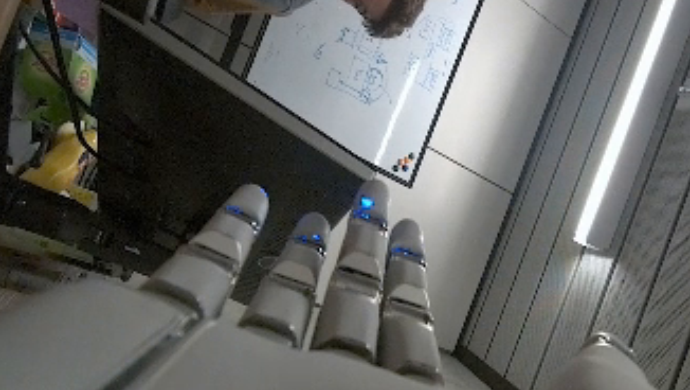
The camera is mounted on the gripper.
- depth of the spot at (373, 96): 6.4 ft
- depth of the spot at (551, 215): 6.6 ft
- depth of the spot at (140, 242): 2.2 ft
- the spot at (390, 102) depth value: 6.5 ft
